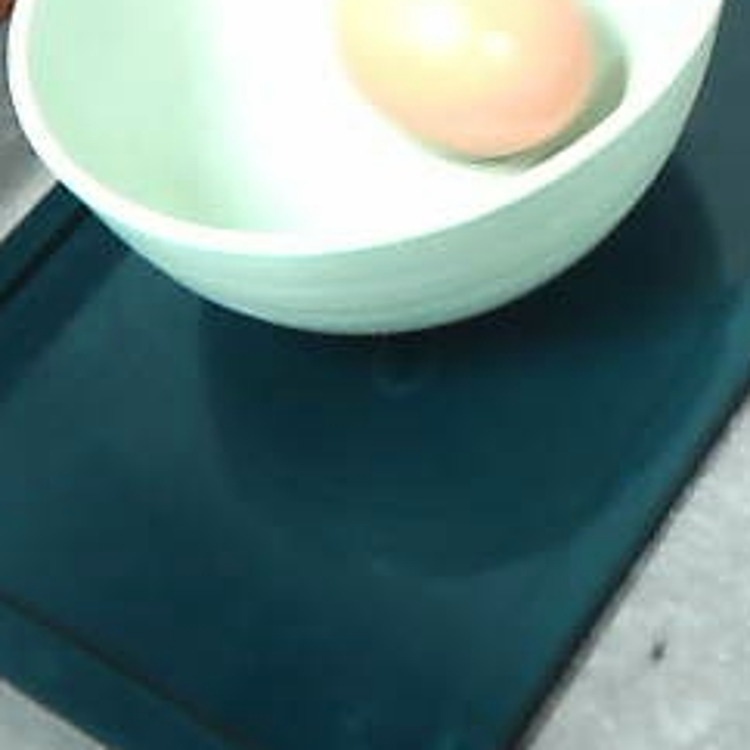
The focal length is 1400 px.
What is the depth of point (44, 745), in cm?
25.8
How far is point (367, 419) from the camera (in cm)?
27.7
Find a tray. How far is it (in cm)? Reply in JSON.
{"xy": [302, 571], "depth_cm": 26.2}
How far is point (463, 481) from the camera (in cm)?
26.6
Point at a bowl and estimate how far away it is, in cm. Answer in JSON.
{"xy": [178, 79], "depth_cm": 29.0}
